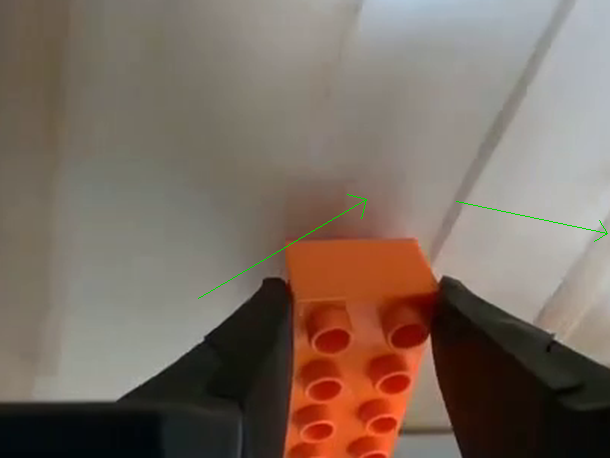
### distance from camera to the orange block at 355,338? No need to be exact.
It's about 102 mm away.

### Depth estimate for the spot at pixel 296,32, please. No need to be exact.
It's about 97 mm away.

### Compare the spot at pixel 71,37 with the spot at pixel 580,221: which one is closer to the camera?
The spot at pixel 71,37, it seems.

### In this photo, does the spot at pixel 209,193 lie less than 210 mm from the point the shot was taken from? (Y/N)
Y

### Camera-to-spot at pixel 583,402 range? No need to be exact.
Roughly 56 mm from the viewpoint.

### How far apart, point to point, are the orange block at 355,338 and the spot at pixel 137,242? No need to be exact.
Looks like 57 mm.

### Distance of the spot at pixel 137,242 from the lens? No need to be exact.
About 119 mm.

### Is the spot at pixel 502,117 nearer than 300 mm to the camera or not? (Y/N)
Y

